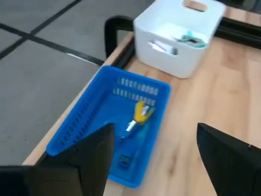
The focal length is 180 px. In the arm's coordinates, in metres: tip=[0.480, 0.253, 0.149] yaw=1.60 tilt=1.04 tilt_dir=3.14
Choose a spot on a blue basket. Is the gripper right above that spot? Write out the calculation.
Blue basket: at (96, 117)
Going straight down, the gripper lands at: (146, 176)
Offset right in the image ~ -0.073 m
Offset up in the image ~ 0.100 m
Image right, in the arm's axes = (cos(yaw), sin(yaw)) = (cos(1.60), sin(1.60)) = (-0.029, 1.000)
Image up, in the arm's axes = (-sin(yaw), cos(yaw)) = (-1.000, -0.029)
Move = offset right * image right + offset up * image up = -0.073 * (-0.029, 1.000) + 0.100 * (-1.000, -0.029) = (-0.098, -0.076) m
Goal = tip + move = (0.480, 0.253) + (-0.098, -0.076) = (0.382, 0.177) m
Length of the move = sqrt((-0.098)**2 + (-0.076)**2) = 0.124 m
Lined up (within 0.02 m)? 0.124 >= 0.02, so no
